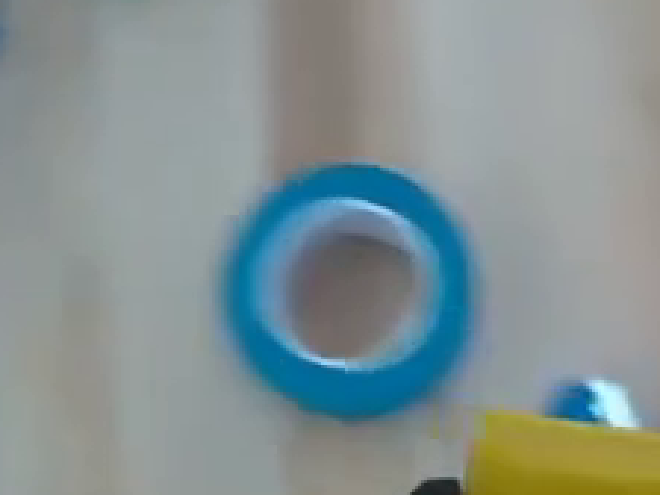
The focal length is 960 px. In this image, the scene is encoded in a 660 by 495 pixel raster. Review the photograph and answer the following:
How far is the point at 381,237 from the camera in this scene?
0.826 ft

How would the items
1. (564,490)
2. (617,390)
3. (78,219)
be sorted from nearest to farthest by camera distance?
(564,490) → (617,390) → (78,219)

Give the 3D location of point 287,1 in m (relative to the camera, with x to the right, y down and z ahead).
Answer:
(-0.010, -0.069, 0.288)

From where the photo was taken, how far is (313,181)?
246mm

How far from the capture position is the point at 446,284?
234 mm

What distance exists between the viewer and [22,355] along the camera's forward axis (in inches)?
10.58

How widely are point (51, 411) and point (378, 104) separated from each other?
11.9 cm

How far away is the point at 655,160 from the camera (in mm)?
262

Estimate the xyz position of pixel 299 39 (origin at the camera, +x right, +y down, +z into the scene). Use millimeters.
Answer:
(-7, -58, 285)

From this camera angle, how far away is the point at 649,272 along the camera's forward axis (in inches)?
9.97

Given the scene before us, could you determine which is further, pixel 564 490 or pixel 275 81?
pixel 275 81

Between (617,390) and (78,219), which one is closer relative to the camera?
(617,390)

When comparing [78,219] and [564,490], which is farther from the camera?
[78,219]

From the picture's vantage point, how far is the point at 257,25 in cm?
28.7

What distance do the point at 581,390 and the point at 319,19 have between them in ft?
0.425

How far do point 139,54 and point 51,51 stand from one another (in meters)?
0.024

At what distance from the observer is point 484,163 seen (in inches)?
10.55

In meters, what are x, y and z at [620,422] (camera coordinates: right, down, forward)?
(0.073, 0.044, 0.231)

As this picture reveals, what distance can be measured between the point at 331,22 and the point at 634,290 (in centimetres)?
11.4

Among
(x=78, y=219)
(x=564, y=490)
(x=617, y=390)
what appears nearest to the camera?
(x=564, y=490)

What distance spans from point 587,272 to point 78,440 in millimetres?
141

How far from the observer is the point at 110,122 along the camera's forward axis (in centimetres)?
28.4

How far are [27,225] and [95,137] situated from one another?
0.030 meters
